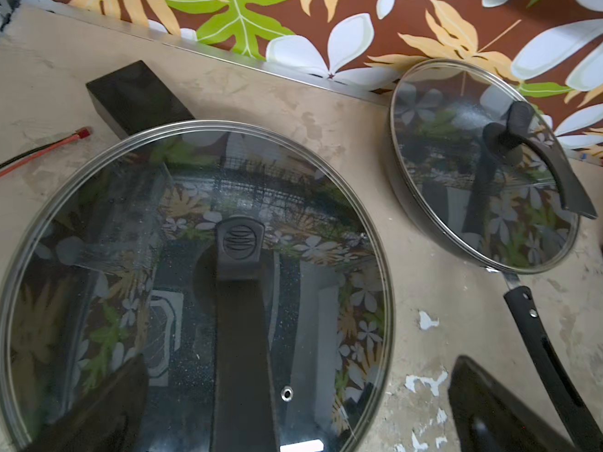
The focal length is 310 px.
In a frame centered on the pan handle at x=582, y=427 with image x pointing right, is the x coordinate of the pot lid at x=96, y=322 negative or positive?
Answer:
Negative
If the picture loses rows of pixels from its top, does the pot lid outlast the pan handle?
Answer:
No
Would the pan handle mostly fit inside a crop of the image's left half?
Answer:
No
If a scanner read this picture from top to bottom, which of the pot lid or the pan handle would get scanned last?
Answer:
The pan handle
